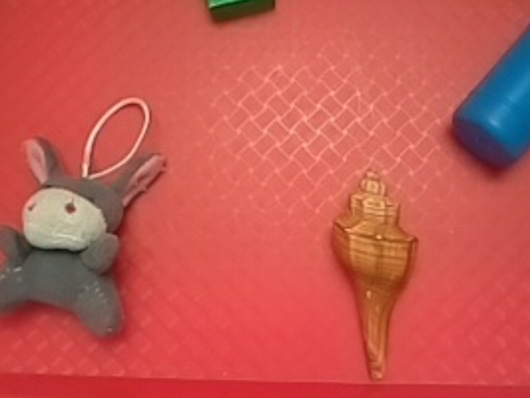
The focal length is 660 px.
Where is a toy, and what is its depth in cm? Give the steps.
Pixel: (375, 251)
Endpoints: (351, 281), (412, 264)
Apparent size = √((412 - 351)² + (281 - 264)²) = 63 px
Physical size ≈ 2.7 cm
Depth = focal length × physical size / apparent size = 660 × 2.7 / 63 = 28.3 cm
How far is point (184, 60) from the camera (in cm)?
31.0
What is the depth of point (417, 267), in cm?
29.9
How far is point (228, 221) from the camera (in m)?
0.30
